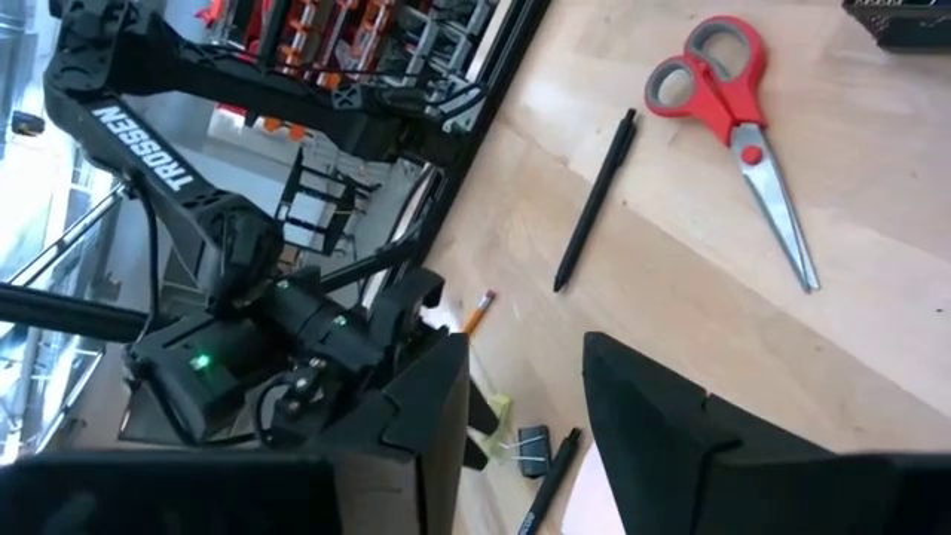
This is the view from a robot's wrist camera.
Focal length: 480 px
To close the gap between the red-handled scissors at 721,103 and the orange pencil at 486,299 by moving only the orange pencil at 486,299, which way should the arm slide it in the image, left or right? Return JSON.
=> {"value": "right"}
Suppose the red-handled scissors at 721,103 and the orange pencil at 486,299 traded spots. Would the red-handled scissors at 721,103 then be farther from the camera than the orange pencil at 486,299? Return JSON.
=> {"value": "yes"}
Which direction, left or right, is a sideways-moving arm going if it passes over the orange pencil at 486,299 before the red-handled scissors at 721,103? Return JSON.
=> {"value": "right"}
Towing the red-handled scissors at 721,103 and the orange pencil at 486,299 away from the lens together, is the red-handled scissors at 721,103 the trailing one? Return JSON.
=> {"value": "yes"}
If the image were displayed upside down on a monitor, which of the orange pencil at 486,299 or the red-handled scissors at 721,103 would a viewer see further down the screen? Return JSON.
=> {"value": "the red-handled scissors"}
